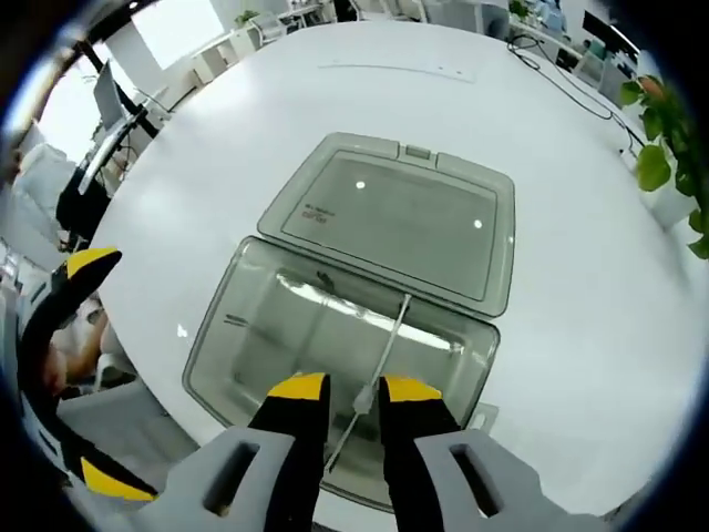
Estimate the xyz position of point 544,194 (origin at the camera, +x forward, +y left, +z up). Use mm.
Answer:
(167, -188, 76)

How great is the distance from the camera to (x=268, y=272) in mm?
172

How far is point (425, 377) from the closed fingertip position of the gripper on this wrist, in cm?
4.4

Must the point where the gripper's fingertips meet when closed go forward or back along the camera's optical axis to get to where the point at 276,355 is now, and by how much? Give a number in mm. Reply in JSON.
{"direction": "forward", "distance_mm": 30}

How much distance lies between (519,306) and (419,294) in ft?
0.300

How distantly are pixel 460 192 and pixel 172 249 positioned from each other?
298 mm

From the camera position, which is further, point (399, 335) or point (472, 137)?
point (472, 137)

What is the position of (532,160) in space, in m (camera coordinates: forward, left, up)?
(0.183, -0.196, 0.123)

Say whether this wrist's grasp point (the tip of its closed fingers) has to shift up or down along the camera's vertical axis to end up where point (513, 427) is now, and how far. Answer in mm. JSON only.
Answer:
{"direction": "down", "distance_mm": 51}

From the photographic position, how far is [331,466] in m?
0.121

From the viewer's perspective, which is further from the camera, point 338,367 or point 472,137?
point 472,137

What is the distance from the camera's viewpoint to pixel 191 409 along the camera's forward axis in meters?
0.147

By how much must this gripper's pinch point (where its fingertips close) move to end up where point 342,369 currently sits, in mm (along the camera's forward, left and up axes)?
(20, 12, -4)

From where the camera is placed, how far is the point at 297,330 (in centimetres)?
15.9

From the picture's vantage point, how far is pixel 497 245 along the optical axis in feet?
0.424

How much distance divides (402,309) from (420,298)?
0.66 inches

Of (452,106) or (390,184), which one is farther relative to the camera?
(452,106)

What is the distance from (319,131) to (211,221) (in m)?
0.158

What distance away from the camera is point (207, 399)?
11.1 cm

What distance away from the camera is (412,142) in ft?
0.681

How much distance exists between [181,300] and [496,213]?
0.286m

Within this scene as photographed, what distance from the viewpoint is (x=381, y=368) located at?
142mm

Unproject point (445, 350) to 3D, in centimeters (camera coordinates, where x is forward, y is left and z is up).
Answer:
(14.0, -6.0, -5.3)

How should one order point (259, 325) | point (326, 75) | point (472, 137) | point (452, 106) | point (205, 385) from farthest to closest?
point (326, 75) → point (452, 106) → point (472, 137) → point (259, 325) → point (205, 385)

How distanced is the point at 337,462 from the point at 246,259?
15.3 cm

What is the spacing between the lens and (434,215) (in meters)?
0.146

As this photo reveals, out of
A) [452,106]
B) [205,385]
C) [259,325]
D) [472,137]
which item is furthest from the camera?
[452,106]
